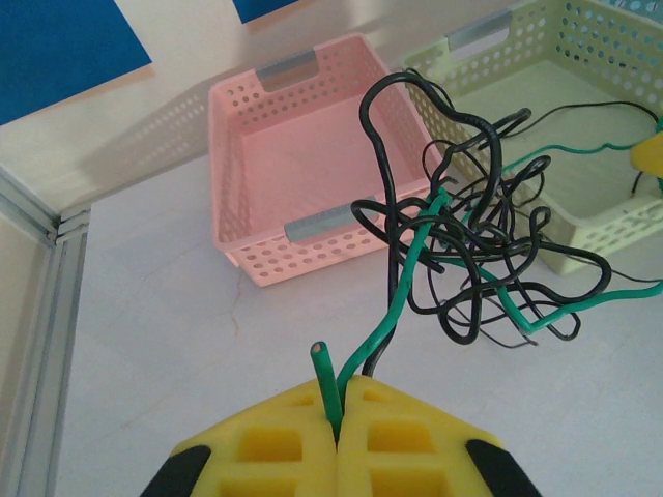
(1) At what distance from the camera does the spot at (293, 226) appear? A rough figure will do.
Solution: I'd say 34 centimetres.
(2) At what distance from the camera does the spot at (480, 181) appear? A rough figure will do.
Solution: I'd say 39 centimetres.
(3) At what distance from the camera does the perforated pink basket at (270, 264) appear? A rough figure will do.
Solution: I'd say 38 centimetres.
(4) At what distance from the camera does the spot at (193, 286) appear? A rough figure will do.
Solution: I'd say 44 centimetres.
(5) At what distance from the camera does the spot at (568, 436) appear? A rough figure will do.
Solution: I'd say 27 centimetres.
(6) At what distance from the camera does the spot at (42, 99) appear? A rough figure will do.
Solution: I'd say 51 centimetres.
